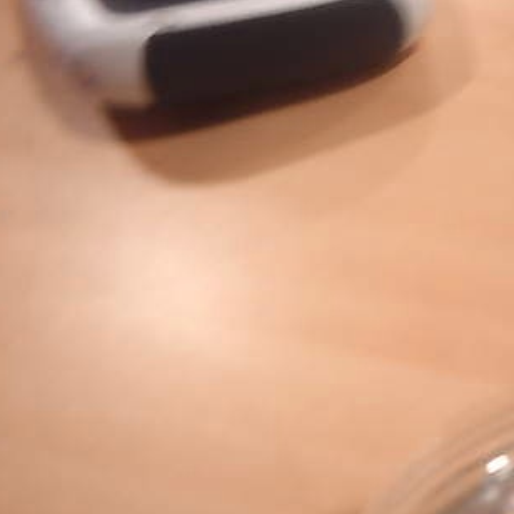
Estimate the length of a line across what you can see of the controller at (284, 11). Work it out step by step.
True span ≈ 14.6 cm
Edges: (27, 11), (428, 11)
Span in the image = 428 - 27 = 401 px
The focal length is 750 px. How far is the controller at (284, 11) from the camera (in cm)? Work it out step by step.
Depth = focal length * true span / span in the image = 750 * 14.6 / 401 = 27.3 cm
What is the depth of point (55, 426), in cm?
25.9
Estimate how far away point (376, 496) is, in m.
0.237
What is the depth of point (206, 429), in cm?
25.3
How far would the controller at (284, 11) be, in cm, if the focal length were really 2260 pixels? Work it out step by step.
Depth = focal length * true span / span in the image = 2260 * 14.6 / 401 = 82.3 cm
